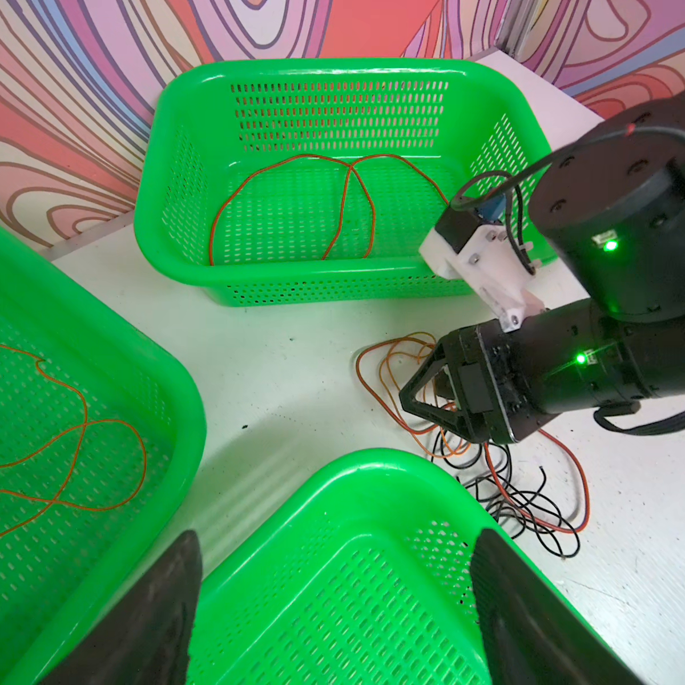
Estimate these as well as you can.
The alignment correction needed for the green perforated plastic tray at pixel (339, 597) in the tool frame is 4 millimetres to the right and 195 millimetres down.
Only counting the approach direction, the green perforated plastic tray at pixel (339, 597) is forward of the fingertip plane by 107 millimetres.
